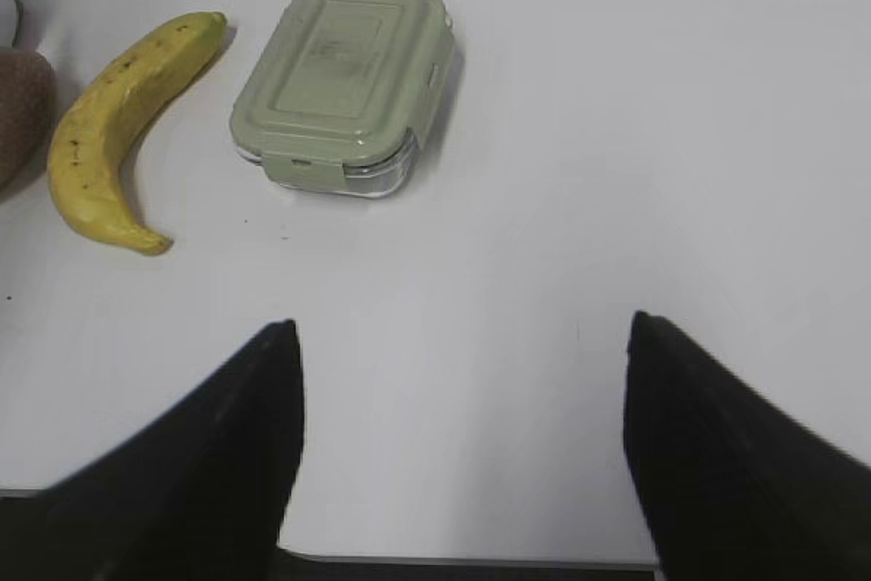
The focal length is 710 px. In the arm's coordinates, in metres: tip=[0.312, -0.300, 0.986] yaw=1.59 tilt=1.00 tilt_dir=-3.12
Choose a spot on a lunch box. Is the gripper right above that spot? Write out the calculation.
Lunch box: at (343, 88)
Where the gripper would land: (455, 563)
Offset right in the image: about -0.060 m
Offset up in the image: about 0.233 m
Image right, in the arm's axes = (cos(yaw), sin(yaw)) = (cos(1.59), sin(1.59)) = (-0.019, 1.000)
Image up, in the arm's axes = (-sin(yaw), cos(yaw)) = (-1.000, -0.019)
Move = offset right * image right + offset up * image up = -0.060 * (-0.019, 1.000) + 0.233 * (-1.000, -0.019) = (-0.232, -0.064) m
New position = tip + move = (0.312, -0.300) + (-0.232, -0.064) = (0.080, -0.364) m
Distance to move = sqrt((-0.232)^2 + (-0.064)^2) = 0.241 m
Lined up (within 0.02 m)? 0.241 >= 0.02, so no
